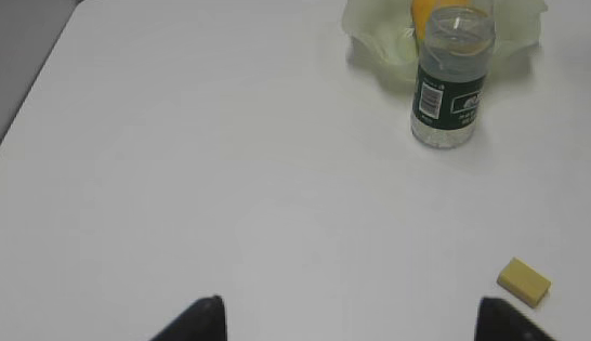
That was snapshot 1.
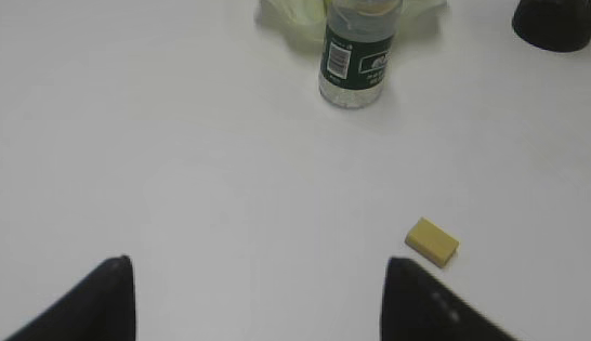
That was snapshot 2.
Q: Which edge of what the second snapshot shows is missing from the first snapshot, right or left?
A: Right
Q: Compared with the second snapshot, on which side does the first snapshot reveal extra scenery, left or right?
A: Left
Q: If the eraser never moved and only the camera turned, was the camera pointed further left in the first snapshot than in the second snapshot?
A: Yes
